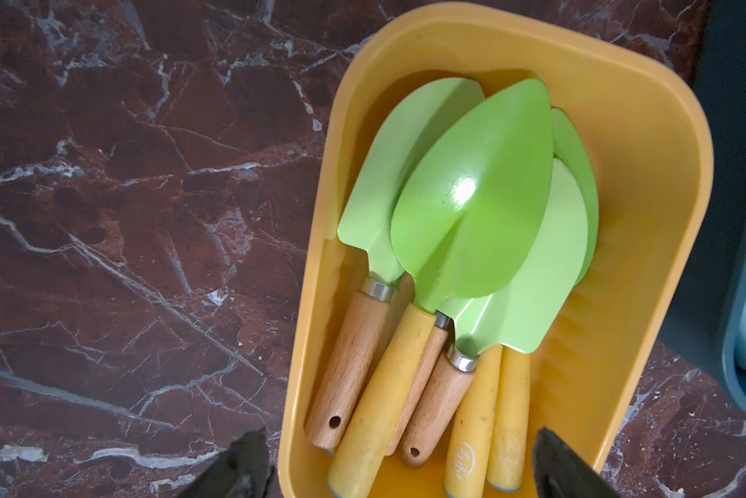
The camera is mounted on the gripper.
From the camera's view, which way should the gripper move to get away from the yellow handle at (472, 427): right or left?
left
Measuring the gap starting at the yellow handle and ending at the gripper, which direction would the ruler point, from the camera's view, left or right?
left
